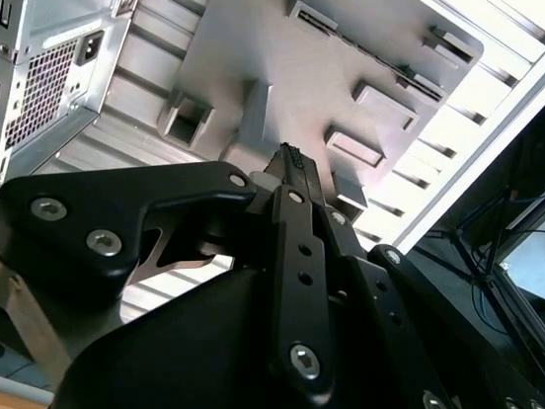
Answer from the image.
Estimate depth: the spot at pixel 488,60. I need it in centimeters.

Roughly 33.1 centimeters

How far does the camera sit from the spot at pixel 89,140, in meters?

Roughly 0.375 meters

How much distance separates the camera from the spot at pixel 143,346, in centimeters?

Roughly 6.4 centimeters

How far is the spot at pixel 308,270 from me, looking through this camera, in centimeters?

Roughly 9.1 centimeters

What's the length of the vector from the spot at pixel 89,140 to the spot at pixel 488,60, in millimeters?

Roughly 370 millimeters

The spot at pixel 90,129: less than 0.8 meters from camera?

Yes

